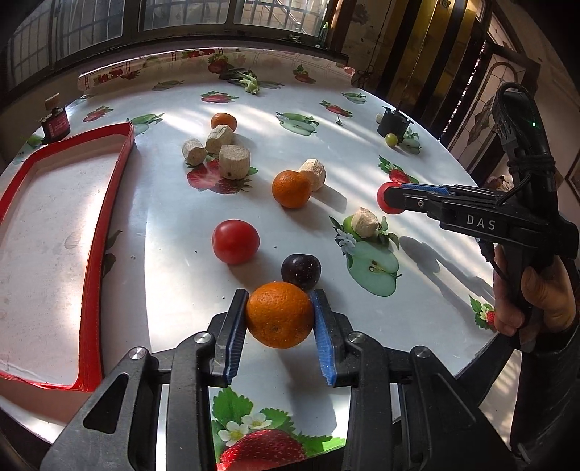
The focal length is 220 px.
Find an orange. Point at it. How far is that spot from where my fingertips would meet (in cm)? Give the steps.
Where the fingertips would meet: at (278, 295), depth ≈ 13.1 cm
Orange: at (278, 309), depth ≈ 9.9 cm
Ahead = object depth − fingertip depth = 9.9 − 13.1 = -3.2 cm
Right of the fingertips ≈ 0.0 cm
Down from the fingertips ≈ -0.2 cm
Distance = √(ahead² + right² + down²) = √((-3.2)² + 0.0² + (-0.2)²) = 3.2 cm
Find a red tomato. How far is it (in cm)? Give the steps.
Pixel: (234, 239)
Edge pixels: (211, 242), (259, 242)
Size in pixels = 259 − 211 = 48 px
Physical size ≈ 3.3 cm
Depth = focal length × physical size ÷ size in pixels = 220 × 3.3 ÷ 48 = 15.1 cm
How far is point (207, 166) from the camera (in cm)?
22.8
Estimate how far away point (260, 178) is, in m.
0.230
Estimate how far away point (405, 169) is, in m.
0.325
